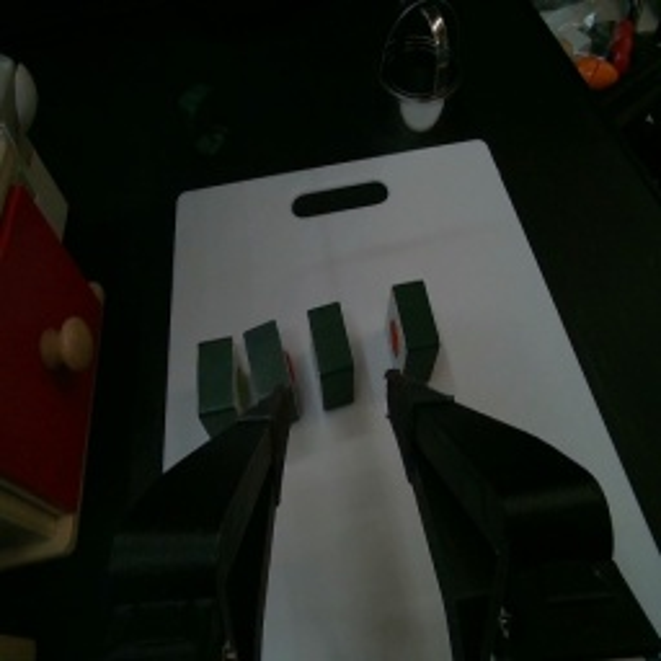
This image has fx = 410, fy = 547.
Locate a white cutting board and estimate the distance from the camera (cm). Answer in JSON.
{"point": [491, 233], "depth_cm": 30.3}
